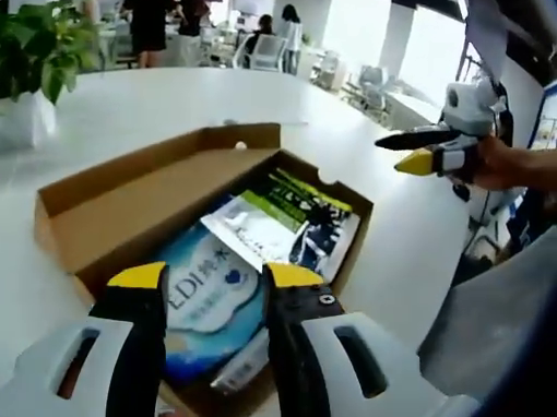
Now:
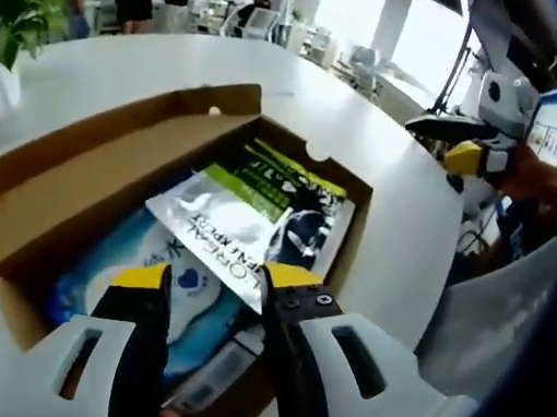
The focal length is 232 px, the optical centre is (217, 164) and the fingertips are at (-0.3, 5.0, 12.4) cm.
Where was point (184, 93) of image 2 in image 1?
[213, 130]
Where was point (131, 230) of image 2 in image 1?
[187, 242]
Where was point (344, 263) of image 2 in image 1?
[348, 267]
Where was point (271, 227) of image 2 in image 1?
[293, 236]
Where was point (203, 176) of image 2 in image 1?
[240, 199]
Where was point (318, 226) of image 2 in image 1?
[329, 235]
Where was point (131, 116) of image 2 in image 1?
[171, 150]
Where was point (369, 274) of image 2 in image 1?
[373, 277]
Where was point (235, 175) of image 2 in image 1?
[263, 198]
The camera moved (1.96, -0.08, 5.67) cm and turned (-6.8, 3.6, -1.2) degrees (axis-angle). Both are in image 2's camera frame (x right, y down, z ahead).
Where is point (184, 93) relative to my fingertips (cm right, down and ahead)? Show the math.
Match in image 1: (213, 130)
Lens distortion: too large to triangulate
Depth ≈ 33.4 cm
Right of the camera ≈ -5.0 cm
Down from the camera ≈ -10.6 cm
From the fingertips = (right, down, depth) − fingertips = (-5.0, -10.6, 33.4) − (-0.3, 5.0, 12.4) = (-4.7, -15.6, 21.0) cm
Would the fingertips close on that exact spot? no
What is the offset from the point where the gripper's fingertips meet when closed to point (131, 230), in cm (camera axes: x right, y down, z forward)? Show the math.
Match in image 1: (187, 242)
Lens distortion: too large to triangulate
Depth ≈ 16.0 cm
Right of the camera ≈ -6.4 cm
Down from the camera ≈ 5.0 cm
From the fingertips = (right, down, depth) − fingertips = (-6.4, 5.0, 16.0) − (-0.3, 5.0, 12.4) = (-6.1, 0.0, 3.6) cm
Would the fingertips close on that exact spot? no
